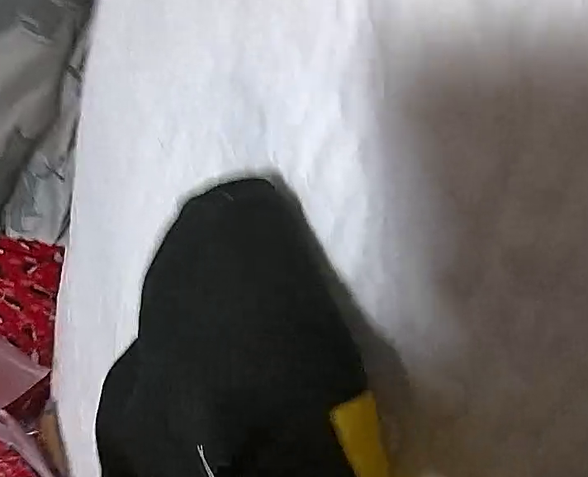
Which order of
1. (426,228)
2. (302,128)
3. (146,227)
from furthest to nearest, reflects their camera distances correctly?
(146,227) → (302,128) → (426,228)

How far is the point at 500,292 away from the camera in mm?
101

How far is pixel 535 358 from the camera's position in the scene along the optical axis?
0.09 meters

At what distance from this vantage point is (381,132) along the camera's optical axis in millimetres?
127

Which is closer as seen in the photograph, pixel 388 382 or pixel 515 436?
pixel 515 436

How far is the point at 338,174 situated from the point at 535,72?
0.07m

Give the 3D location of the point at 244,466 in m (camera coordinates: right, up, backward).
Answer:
(-0.012, -0.057, -0.119)

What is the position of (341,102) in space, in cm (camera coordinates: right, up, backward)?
(1.3, 3.8, -13.8)

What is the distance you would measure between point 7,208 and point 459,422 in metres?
0.55

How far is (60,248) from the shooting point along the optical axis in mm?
687

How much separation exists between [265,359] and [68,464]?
821mm

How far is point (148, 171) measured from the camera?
26.3 centimetres

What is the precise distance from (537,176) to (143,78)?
23.0 centimetres

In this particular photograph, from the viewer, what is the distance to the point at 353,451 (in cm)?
11.6

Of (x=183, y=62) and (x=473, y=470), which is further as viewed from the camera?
(x=183, y=62)

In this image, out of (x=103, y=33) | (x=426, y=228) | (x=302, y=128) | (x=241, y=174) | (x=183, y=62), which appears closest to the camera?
(x=426, y=228)

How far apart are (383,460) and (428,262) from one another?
0.167ft

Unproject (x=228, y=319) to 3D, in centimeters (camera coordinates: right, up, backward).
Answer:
(-1.8, -2.2, -13.7)

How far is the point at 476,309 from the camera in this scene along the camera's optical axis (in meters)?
0.11

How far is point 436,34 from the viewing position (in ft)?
0.36

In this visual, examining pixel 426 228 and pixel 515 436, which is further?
pixel 426 228

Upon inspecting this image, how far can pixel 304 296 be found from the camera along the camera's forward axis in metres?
0.14

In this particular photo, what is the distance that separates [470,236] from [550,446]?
0.157 ft
